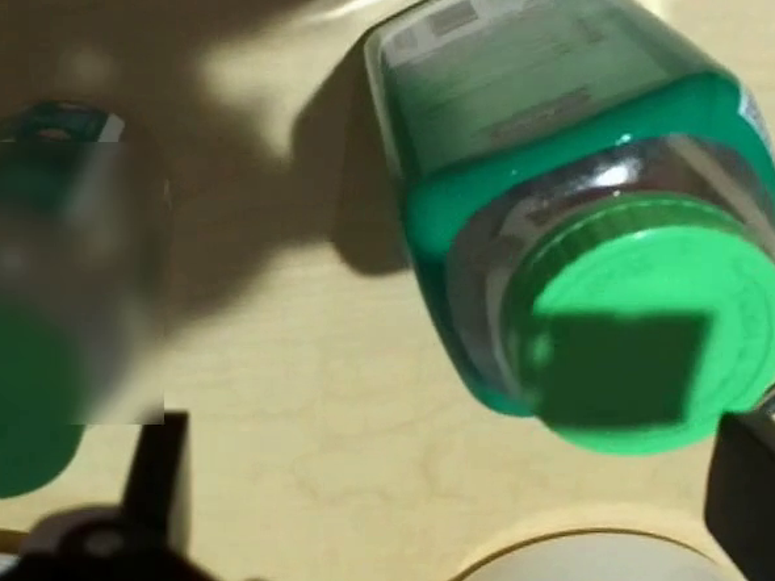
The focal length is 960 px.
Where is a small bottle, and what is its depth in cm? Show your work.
Pixel: (595, 222)
Edge pixels: (413, 265), (770, 146)
Size in the image = sqrt((770 - 413)^2 + (265 - 146)^2) = 376 px
Real size ≈ 8.5 cm
Distance = focal length * real size / size in the image = 960 * 8.5 / 376 = 21.7 cm
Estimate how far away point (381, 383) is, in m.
0.449
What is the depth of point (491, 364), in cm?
24.0
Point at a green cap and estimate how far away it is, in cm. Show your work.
Pixel: (648, 295)
Edge pixels: (526, 402), (758, 248)
Size in the image = sqrt((758 - 526)^2 + (402 - 248)^2) = 278 px
Real size ≈ 5.7 cm
Distance = focal length * real size / size in the image = 960 * 5.7 / 278 = 19.7 cm
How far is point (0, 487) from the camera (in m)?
0.270
